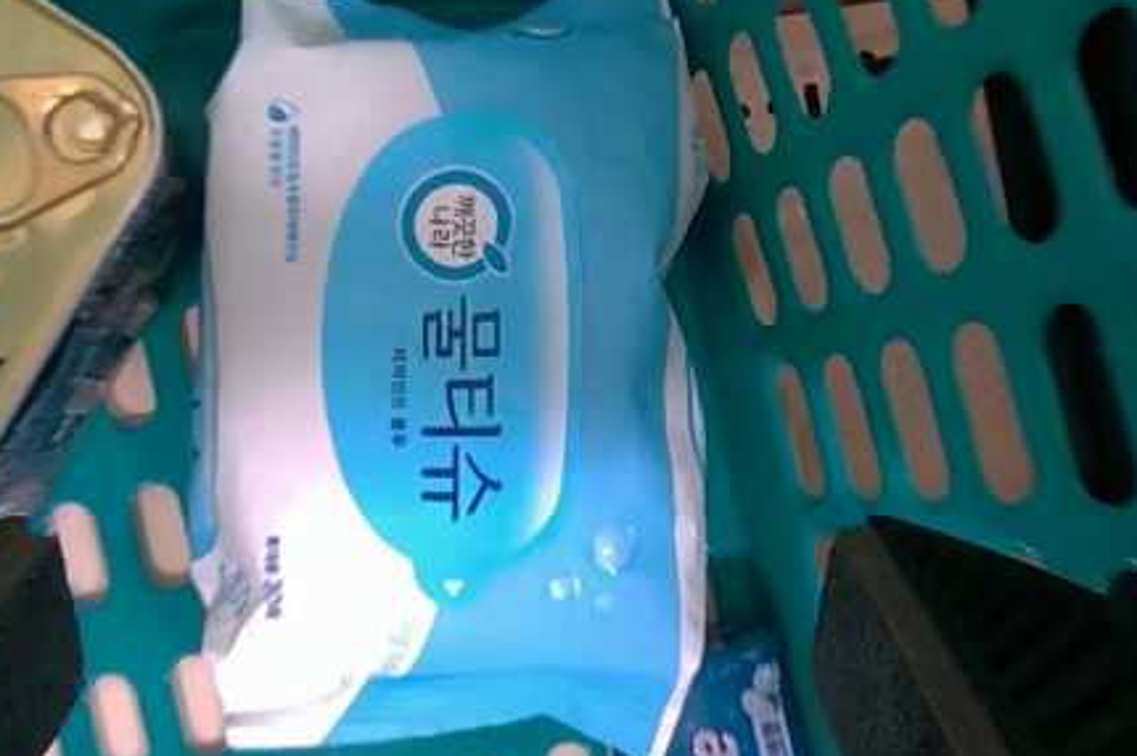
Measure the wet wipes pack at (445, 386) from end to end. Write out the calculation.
Physical size ≈ 13.2 cm
Endpoints: (444, 729), (448, 26)
Size in pixels = √((448 − 444)² + (729 − 26)²) = 703 px
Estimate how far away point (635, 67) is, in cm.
18.7
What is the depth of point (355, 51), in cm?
18.3
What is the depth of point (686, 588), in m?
0.182
